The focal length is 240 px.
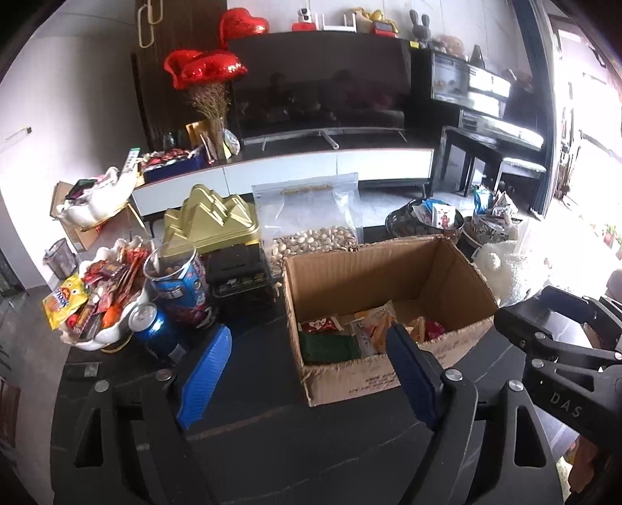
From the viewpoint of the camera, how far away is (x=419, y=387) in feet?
0.25

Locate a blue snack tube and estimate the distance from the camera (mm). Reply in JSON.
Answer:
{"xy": [179, 284], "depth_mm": 315}

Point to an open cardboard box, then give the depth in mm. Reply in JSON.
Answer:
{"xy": [389, 268], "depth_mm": 333}

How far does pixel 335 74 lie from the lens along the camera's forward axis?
1.15 m

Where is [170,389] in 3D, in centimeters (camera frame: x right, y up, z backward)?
(-5.3, -4.8, -7.1)

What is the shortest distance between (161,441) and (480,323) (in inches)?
10.60

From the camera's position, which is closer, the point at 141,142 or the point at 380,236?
the point at 380,236

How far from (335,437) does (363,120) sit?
1700mm

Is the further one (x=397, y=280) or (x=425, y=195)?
(x=425, y=195)

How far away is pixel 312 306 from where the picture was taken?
35.6 cm

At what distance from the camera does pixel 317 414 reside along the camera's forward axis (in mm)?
279

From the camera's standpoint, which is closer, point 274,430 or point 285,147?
point 274,430

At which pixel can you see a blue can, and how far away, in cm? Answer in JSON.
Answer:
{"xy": [154, 330], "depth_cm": 27.4}

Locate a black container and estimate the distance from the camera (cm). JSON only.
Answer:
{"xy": [241, 272], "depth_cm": 38.3}

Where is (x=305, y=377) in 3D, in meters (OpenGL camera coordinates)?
(-0.003, -0.101, -0.196)

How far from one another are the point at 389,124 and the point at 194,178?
1.35 meters

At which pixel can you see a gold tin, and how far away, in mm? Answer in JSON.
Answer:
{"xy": [210, 218], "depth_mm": 408}

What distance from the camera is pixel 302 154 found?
4.000 ft

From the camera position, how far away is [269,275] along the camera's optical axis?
401 mm

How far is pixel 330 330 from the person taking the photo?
35.3cm

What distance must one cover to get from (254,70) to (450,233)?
140.8 cm

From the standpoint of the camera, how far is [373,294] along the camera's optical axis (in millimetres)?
365
